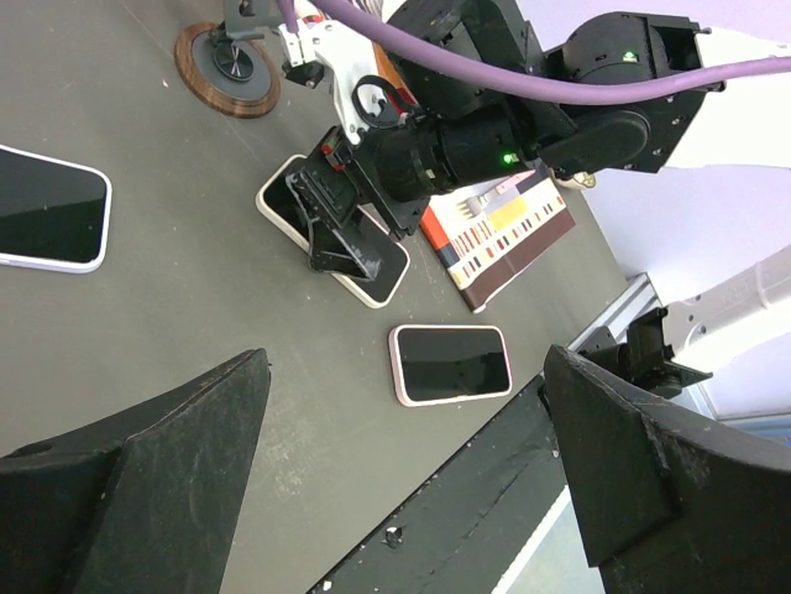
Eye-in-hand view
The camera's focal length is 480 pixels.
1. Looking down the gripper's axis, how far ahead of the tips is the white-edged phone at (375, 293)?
21.0cm
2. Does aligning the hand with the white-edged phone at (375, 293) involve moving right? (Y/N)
N
